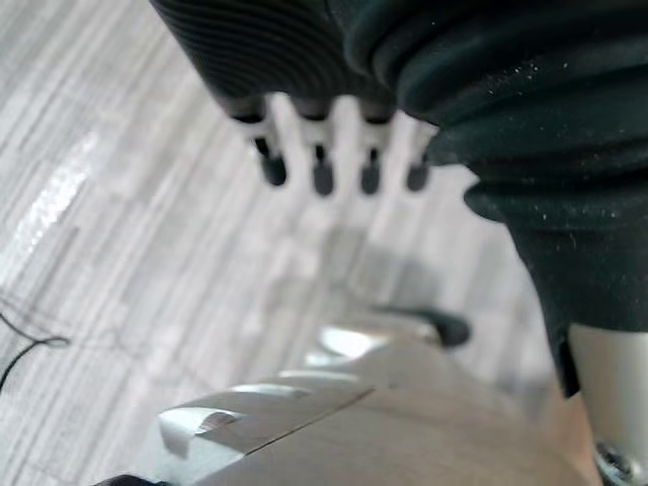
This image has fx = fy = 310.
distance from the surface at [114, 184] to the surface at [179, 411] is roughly 0.543 m
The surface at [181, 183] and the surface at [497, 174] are 0.585 m apart.
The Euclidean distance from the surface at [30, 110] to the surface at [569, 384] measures 0.865 m.
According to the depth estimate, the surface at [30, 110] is 0.576 m from the camera.
